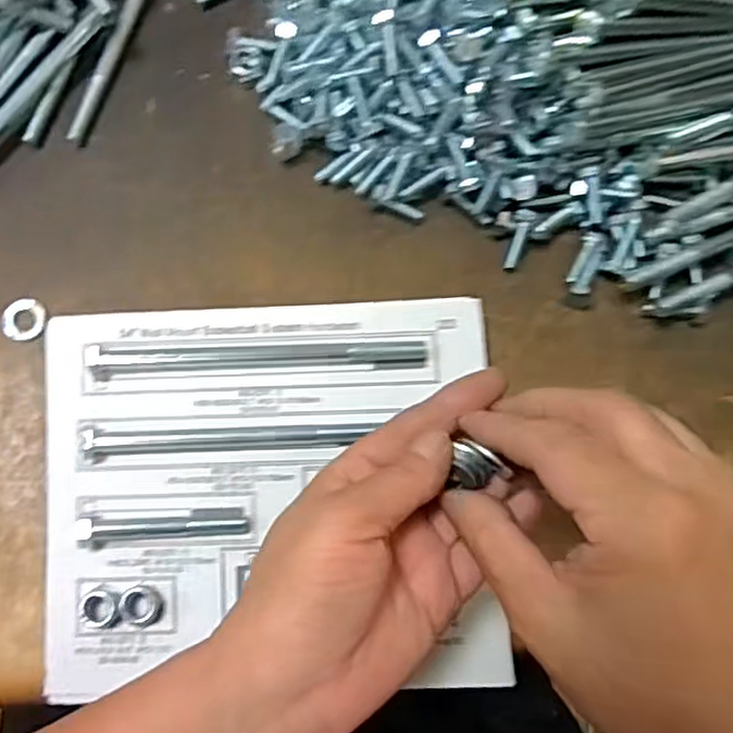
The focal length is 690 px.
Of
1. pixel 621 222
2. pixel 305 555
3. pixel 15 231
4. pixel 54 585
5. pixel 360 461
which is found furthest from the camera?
pixel 621 222

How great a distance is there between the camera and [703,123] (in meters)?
0.41

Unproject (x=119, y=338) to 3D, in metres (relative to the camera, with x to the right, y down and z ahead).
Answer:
(-0.129, -0.014, 0.344)

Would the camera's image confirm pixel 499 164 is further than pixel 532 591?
Yes

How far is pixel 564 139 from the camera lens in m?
0.39

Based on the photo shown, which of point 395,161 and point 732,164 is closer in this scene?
point 395,161

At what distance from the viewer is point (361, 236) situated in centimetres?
40.2

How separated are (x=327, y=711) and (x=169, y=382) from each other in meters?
0.19

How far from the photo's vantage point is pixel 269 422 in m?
0.35

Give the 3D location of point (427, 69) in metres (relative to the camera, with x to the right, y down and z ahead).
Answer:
(0.027, -0.152, 0.395)

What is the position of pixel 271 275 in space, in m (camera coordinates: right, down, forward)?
(-0.056, -0.049, 0.393)

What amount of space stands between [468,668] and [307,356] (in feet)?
0.56

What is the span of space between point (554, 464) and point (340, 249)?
207 millimetres

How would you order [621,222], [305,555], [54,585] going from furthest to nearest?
[621,222]
[54,585]
[305,555]

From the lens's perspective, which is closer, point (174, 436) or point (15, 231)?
point (174, 436)

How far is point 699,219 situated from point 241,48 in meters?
0.27

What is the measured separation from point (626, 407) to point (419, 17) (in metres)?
0.25

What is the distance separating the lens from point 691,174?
0.44m

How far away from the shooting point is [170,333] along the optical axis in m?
0.35

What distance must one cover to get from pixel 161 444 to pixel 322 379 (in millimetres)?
89

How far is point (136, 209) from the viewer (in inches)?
15.26

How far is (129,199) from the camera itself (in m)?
0.39

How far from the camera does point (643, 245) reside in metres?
0.42
